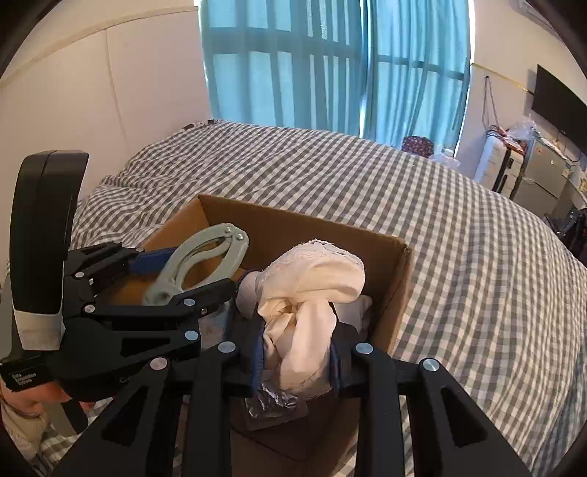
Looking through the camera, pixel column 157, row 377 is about 0.055 m away.
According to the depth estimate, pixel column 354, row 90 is 1.457 m from the camera.
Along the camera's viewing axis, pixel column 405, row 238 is 0.276 m out.
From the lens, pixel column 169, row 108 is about 0.533 m away.
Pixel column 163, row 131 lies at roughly 0.557 m from the camera.
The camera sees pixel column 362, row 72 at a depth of 1.429 m.
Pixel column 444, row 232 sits 0.271 m from the camera.
